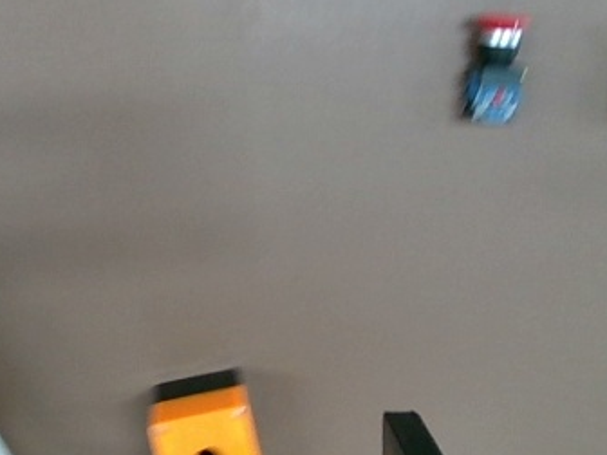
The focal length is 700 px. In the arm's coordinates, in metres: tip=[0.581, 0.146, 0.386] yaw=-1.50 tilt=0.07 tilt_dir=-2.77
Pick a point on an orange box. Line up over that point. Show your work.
Orange box: pixel (201, 427)
Where the gripper would land: (193, 159)
Offset right in the image: about 0.002 m
Offset up in the image: about -0.194 m
Image right, in the arm's axes = (cos(yaw), sin(yaw)) = (cos(-1.50), sin(-1.50)) = (0.071, -0.997)
Image up, in the arm's axes = (-sin(yaw), cos(yaw)) = (0.997, 0.071)
Move = offset right * image right + offset up * image up = 0.002 * (0.071, -0.997) + (-0.194) * (0.997, 0.071) = (-0.193, -0.016) m
Goal = tip + move = (0.581, 0.146) + (-0.193, -0.016) = (0.388, 0.130) m
Length of the move = sqrt((-0.193)^2 + (-0.016)^2) = 0.194 m
Lined up before the move (within 0.02 m)? 0.194 >= 0.02, so no
